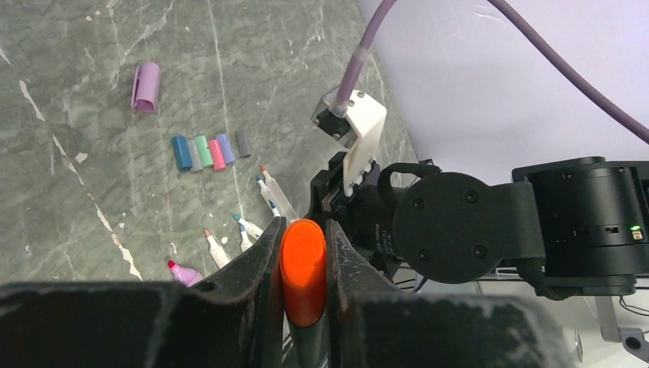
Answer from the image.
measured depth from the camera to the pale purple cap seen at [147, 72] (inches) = 11.3
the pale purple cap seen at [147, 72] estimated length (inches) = 1.7
